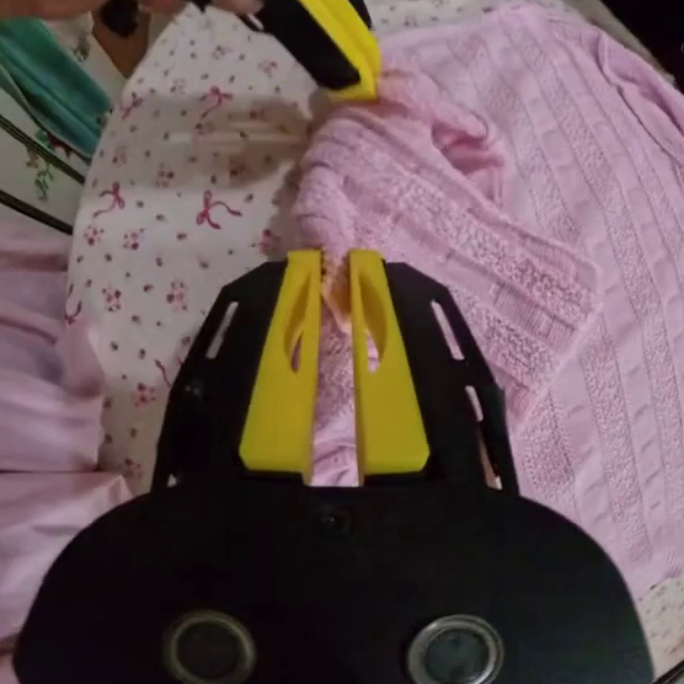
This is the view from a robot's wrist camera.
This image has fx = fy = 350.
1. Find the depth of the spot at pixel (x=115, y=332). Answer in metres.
around 0.215 m
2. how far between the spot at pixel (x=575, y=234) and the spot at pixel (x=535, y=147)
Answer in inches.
around 2.9 in
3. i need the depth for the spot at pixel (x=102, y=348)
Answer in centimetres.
around 21.5 cm
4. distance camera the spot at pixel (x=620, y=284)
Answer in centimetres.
around 21.2 cm
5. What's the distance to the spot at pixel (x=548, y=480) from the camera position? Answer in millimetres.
around 211 mm
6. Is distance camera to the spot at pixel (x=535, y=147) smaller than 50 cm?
yes
